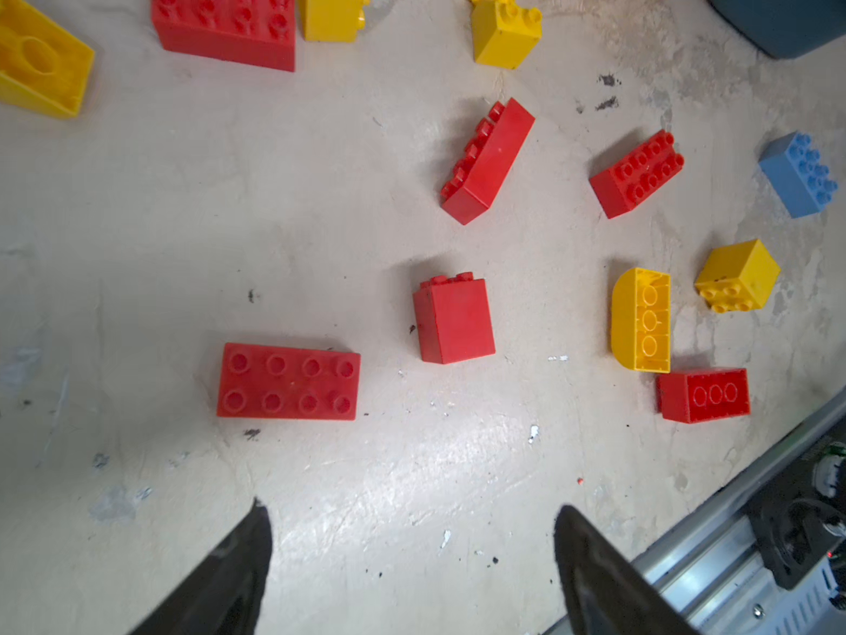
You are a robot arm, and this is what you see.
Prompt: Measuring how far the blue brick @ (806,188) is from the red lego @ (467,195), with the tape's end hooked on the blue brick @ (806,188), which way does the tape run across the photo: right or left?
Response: left

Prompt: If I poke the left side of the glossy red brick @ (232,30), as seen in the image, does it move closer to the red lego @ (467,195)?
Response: yes

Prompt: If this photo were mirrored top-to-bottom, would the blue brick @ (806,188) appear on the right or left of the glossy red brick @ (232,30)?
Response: right

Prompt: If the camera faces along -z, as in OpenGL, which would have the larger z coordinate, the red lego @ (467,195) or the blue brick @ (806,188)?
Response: the red lego

